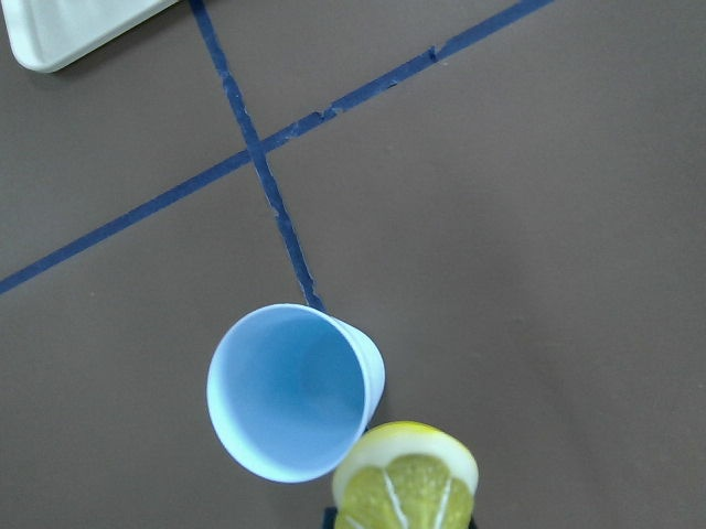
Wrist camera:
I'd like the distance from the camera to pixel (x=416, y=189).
306 millimetres
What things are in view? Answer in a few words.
Light blue cup, lemon piece, blue tape, white tray corner
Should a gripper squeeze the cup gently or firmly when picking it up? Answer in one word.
Gently
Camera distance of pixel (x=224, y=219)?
338 millimetres
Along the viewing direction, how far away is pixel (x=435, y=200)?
302 millimetres
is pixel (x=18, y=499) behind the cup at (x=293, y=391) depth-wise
yep
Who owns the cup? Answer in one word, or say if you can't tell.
Unknown
